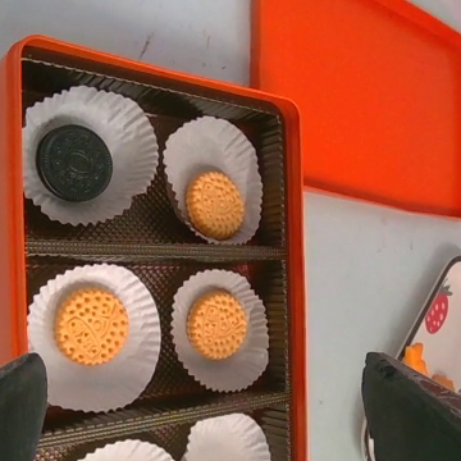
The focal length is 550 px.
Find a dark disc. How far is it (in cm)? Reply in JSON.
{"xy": [72, 153], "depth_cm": 33.1}
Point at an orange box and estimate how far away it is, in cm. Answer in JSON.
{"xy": [68, 65], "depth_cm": 30.4}
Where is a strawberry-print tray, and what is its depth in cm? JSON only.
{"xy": [460, 338], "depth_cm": 60.9}
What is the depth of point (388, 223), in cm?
53.9
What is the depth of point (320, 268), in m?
0.483
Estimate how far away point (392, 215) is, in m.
0.542
